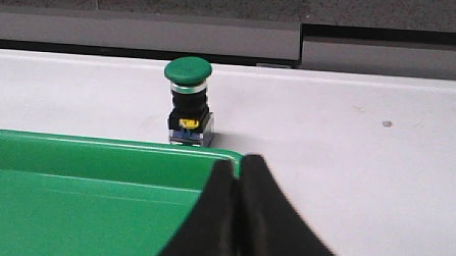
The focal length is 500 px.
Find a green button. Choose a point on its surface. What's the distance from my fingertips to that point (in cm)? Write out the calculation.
Where the fingertips would meet: at (246, 196), depth ≈ 11.7 cm
Green button: at (188, 70), depth ≈ 39.5 cm
Ahead = object depth − fingertip depth = 39.5 − 11.7 = 27.8 cm
Right of the fingertips ≈ -3.9 cm
Down from the fingertips ≈ -2.2 cm
Distance = √(ahead² + right² + down²) = √(27.8² + (-3.9)² + (-2.2)²) = 28.2 cm
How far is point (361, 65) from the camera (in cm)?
54.7
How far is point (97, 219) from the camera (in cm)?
35.6
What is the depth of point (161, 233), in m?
0.344
